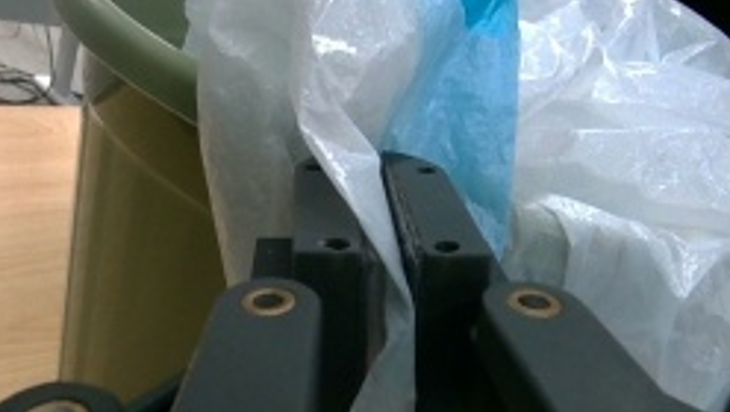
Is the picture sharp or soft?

The picture is rather soft, with little fine detail.

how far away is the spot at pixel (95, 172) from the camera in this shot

0.159 m

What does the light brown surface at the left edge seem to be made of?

It seems to be made of wood or a wood-look material.

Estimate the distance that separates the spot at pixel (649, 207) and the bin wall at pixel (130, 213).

0.128 m

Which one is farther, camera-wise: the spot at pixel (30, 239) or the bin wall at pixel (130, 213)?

the spot at pixel (30, 239)

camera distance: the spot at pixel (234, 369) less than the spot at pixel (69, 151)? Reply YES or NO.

YES

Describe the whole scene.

A dark two-fingered gripper reaches in from the bottom, with a strip of thin, whitish plastic between its fingers. More crinkled plastic, clear and blue, fills the middle and right of the view. On the left is a greenish-brown container with a rounded rim, beside a light wood-coloured surface with some cables in the background.

